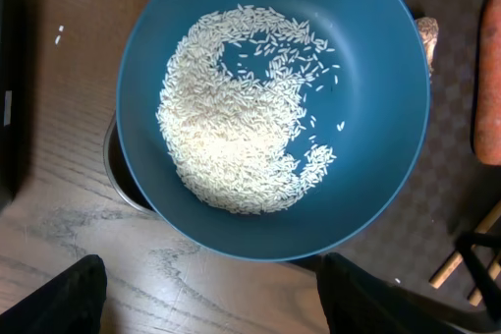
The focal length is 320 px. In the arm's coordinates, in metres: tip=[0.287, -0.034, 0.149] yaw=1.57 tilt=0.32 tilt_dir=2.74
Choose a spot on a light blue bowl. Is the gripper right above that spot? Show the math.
Light blue bowl: pixel (379, 98)
Going straight down, the gripper lands at: (187, 171)
Gap right in the picture ≈ 0.140 m
Gap up in the picture ≈ 0.055 m
Picture right, in the arm's axes = (cos(yaw), sin(yaw)) = (cos(1.57), sin(1.57)) = (0.001, 1.000)
Picture up, in the arm's axes = (-sin(yaw), cos(yaw)) = (-1.000, 0.001)
Move = gap right × picture right + gap up × picture up = 0.140 × (0.001, 1.000) + 0.055 × (-1.000, 0.001) = (-0.055, 0.140) m
Goal = tip + move = (0.287, -0.034) + (-0.055, 0.140) = (0.232, 0.106) m
Length of the move = √((-0.055)² + 0.140²) = 0.150 m
Lined up (within 0.02 m)? 0.150 ≥ 0.02, so no
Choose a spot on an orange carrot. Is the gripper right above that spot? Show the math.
Orange carrot: pixel (499, 101)
Going straight down, the gripper lands at: (187, 171)
Gap right in the picture ≈ 0.236 m
Gap up in the picture ≈ 0.054 m
Picture right, in the arm's axes = (cos(yaw), sin(yaw)) = (cos(1.57), sin(1.57)) = (0.001, 1.000)
Picture up, in the arm's axes = (-sin(yaw), cos(yaw)) = (-1.000, 0.001)
Move = gap right × picture right + gap up × picture up = 0.236 × (0.001, 1.000) + 0.054 × (-1.000, 0.001) = (-0.054, 0.236) m
Goal = tip + move = (0.287, -0.034) + (-0.054, 0.236) = (0.233, 0.202) m
Length of the move = √((-0.054)² + 0.236²) = 0.242 m
Lined up (within 0.02 m)? 0.242 ≥ 0.02, so no
